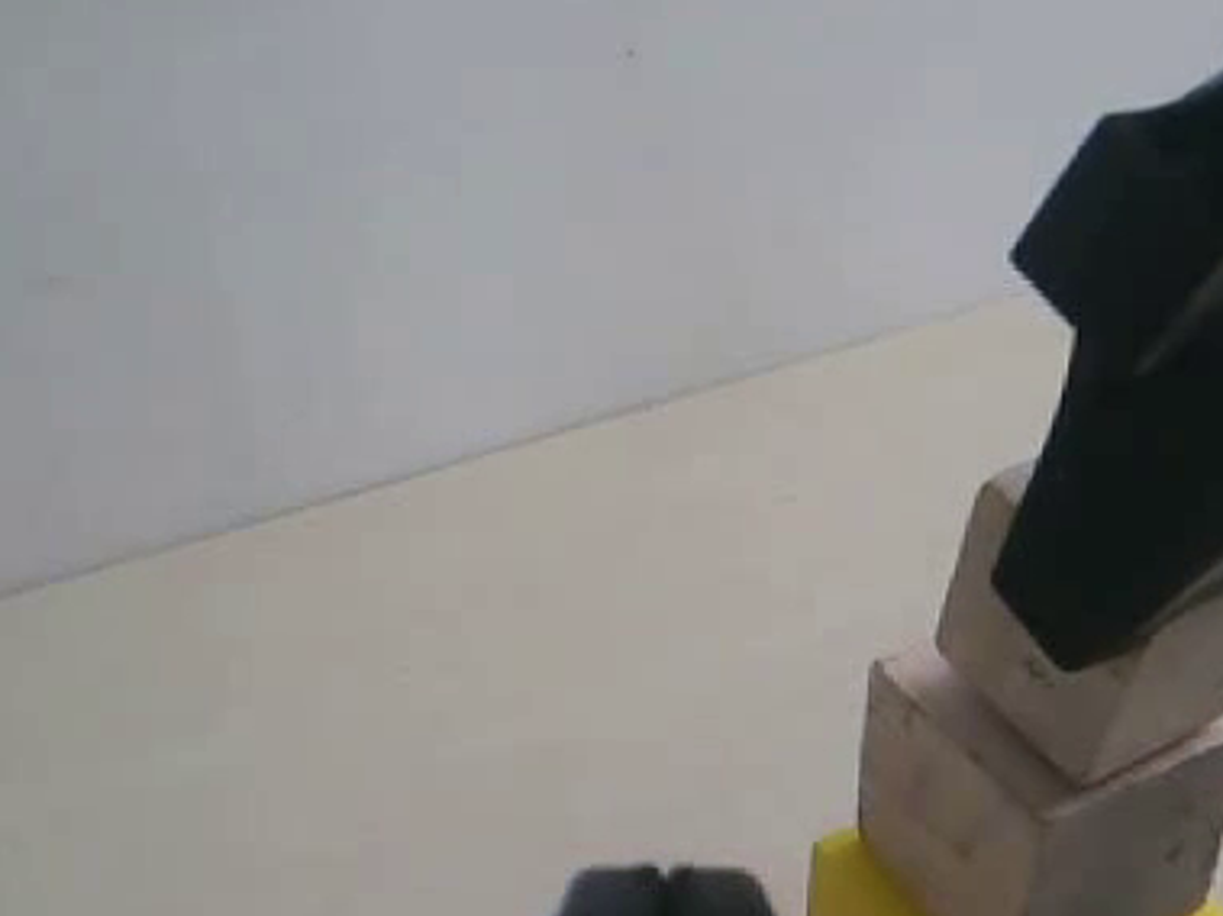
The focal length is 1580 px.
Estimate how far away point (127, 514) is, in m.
0.65
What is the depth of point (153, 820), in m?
0.54
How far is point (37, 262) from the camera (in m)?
0.58
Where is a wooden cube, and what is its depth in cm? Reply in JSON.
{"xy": [1043, 875], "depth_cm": 27.9}
